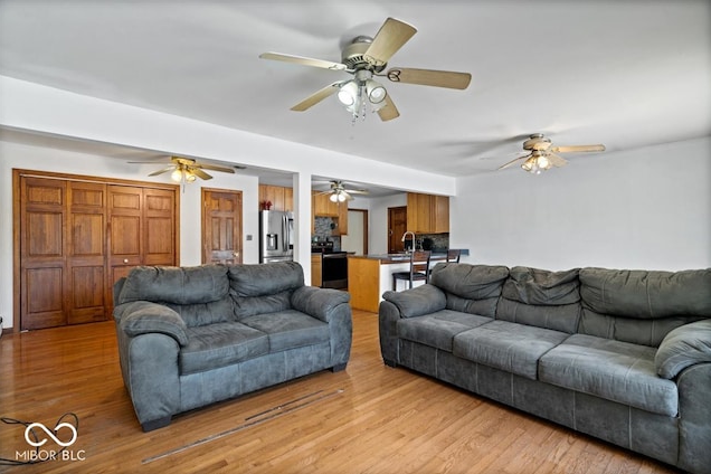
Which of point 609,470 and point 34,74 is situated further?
point 34,74

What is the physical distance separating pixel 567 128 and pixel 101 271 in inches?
246

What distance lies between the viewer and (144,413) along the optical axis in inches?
83.6

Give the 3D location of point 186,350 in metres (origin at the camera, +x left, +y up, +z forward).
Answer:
(1.12, -0.75, 2.29)

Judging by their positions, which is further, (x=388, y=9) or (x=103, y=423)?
(x=103, y=423)

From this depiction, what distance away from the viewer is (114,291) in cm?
291

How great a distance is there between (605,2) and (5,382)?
4876 millimetres

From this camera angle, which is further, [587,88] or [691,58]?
[587,88]

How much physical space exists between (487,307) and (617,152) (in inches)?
136

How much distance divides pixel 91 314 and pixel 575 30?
6.12 m

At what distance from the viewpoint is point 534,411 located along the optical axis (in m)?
2.26

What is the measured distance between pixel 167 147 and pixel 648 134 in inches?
207

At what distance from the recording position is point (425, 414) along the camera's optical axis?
2.37m

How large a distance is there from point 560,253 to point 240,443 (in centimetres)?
535

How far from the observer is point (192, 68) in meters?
2.42

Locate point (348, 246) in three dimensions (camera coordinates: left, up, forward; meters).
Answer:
(0.19, -0.25, 9.23)

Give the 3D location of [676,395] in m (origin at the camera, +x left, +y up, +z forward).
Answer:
(-1.63, -0.80, 1.76)

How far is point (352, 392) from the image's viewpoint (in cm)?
269

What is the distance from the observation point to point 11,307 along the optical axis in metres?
4.25

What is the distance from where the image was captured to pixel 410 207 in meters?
7.54

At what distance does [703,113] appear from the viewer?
334 centimetres

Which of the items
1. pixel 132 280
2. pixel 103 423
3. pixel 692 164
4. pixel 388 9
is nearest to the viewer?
pixel 388 9

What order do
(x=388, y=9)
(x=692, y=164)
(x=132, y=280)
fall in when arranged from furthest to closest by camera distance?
(x=692, y=164), (x=132, y=280), (x=388, y=9)
